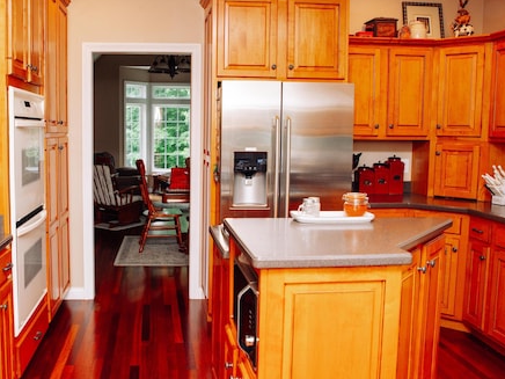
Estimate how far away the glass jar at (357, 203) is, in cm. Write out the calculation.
Edges: (343, 204), (368, 204)
Actual size ≈ 12.1 cm
Apparent size = 368 − 343 = 25 px
Focal length ≈ 510 px
Depth = focal length × actual size ÷ apparent size = 510 × 12.1 ÷ 25 = 246.8 cm
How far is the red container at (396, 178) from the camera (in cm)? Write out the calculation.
Edges: (395, 156), (398, 195)
Actual size ≈ 32.8 cm
Apparent size = √((398 − 395)² + (195 − 156)²) = 39 px
Depth = focal length × actual size ÷ apparent size = 510 × 32.8 ÷ 39 = 428.9 cm
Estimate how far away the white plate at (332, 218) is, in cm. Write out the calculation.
Edges: (291, 216), (375, 216)
Actual size ≈ 39.2 cm
Apparent size = 375 − 291 = 84 px
Depth = focal length × actual size ÷ apparent size = 510 × 39.2 ÷ 84 = 238.0 cm
